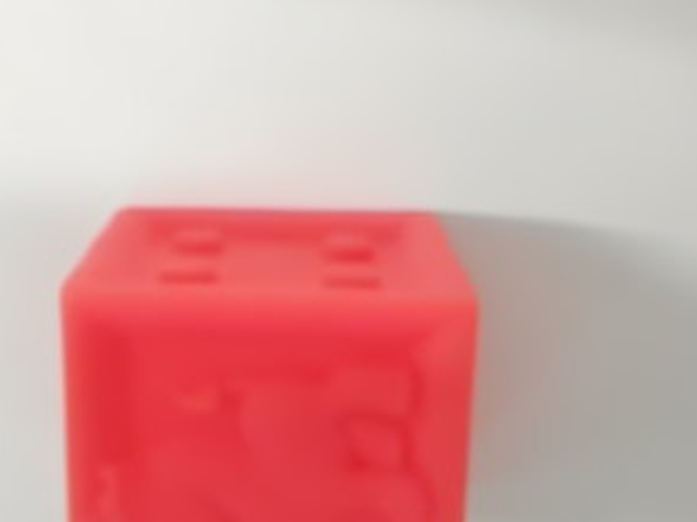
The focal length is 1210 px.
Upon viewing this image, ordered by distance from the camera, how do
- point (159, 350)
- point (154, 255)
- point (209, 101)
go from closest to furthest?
1. point (159, 350)
2. point (154, 255)
3. point (209, 101)

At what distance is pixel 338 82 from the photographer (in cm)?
19.9

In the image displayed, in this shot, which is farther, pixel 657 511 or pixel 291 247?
pixel 657 511

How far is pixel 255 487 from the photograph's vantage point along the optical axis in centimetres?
16.1

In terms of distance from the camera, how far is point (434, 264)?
174 mm

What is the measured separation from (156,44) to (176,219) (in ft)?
0.092

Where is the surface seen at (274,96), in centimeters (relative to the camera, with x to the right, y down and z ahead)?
(-1.2, -2.7, 19.9)

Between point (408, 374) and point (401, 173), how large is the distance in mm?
53

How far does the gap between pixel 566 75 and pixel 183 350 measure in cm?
8.3

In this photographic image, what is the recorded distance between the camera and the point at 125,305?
0.154 m

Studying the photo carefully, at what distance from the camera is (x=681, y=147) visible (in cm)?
20.4

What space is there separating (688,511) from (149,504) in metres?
0.106

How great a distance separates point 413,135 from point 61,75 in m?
0.058

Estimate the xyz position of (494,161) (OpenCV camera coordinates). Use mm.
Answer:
(24, -16, 203)

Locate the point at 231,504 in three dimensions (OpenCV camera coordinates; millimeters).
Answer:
(-16, 33, 161)

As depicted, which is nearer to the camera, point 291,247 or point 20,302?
point 291,247

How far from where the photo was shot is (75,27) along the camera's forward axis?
19.5 cm

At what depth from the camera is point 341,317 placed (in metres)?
0.156

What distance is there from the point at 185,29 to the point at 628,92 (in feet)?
0.237

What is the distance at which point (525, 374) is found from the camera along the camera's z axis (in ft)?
0.694

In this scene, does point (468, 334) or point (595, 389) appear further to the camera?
point (595, 389)

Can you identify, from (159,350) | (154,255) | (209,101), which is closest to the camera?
(159,350)

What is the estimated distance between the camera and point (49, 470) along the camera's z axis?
211 millimetres
